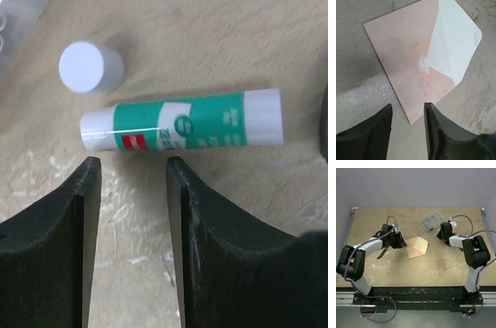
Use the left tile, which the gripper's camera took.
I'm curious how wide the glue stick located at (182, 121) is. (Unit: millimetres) It's about 18 mm across.
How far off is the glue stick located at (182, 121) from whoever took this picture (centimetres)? The depth is 13.2 cm.
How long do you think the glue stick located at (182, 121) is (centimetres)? 7.4 cm or so.
